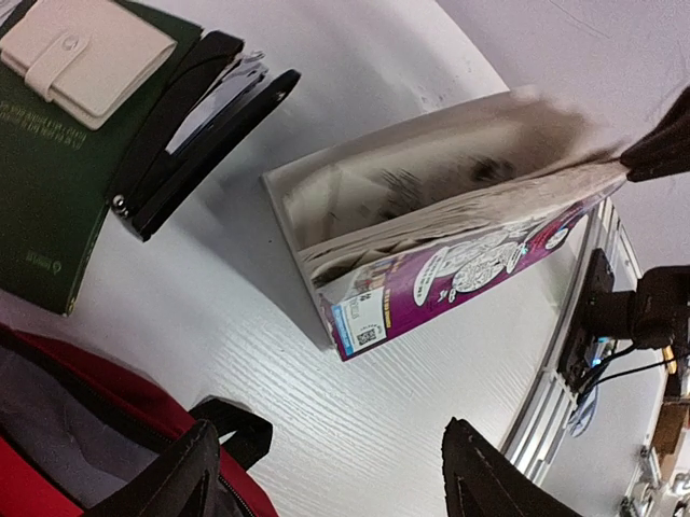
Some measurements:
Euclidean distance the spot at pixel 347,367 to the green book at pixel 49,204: 224 millimeters
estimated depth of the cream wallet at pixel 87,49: 168 millimeters
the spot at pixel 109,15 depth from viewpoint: 175 millimeters
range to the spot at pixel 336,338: 207 millimeters
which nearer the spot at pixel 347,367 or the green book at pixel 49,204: The green book at pixel 49,204
